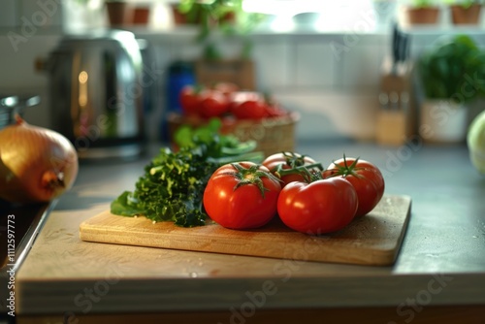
<question>Which is closer to where the photo was taken from, the red tomato at (317, 206) or the bowl of tomatoes at (238, 115)?
A: the red tomato B: the bowl of tomatoes</question>
<answer>A</answer>
<question>The red tomato at (317, 206), length end to end?
A: 2 centimetres B: 6 centimetres C: 4 centimetres D: 10 centimetres</question>
<answer>D</answer>
<question>The bowl of tomatoes at (238, 115) from the red tomato at (317, 206), distance?
A: 89 centimetres B: 62 centimetres</question>
<answer>B</answer>
